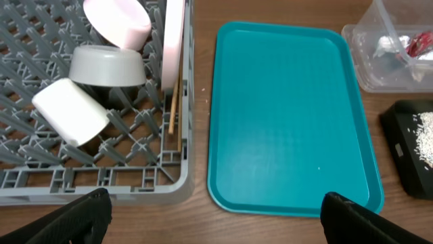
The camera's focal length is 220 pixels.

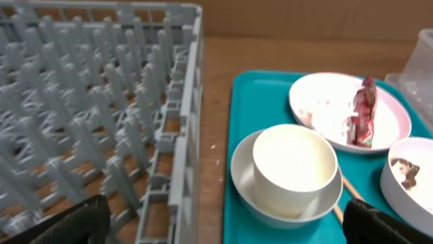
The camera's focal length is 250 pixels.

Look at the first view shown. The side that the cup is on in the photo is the left.
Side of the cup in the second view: right.
